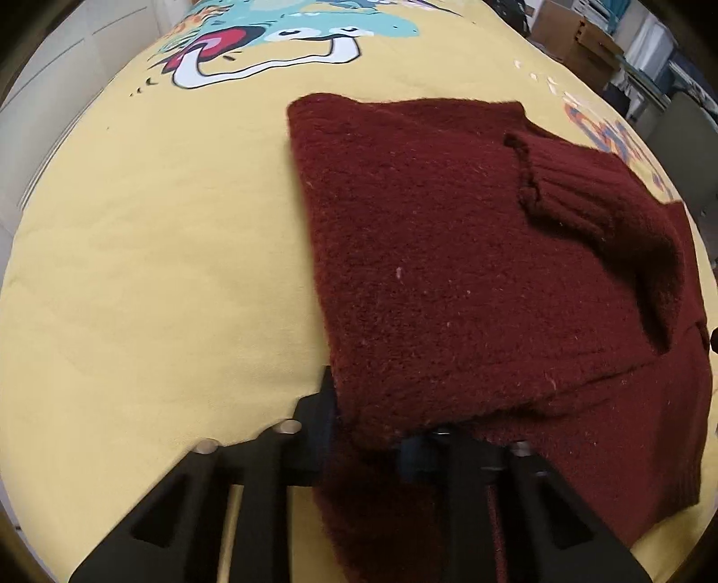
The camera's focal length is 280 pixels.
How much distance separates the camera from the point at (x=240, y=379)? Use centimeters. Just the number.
11.2
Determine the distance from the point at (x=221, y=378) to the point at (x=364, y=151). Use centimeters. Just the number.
12.6
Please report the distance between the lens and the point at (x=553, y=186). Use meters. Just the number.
0.120
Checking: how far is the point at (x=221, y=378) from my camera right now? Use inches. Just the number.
4.4
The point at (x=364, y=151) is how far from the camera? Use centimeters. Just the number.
12.0
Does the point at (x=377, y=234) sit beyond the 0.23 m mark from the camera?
No
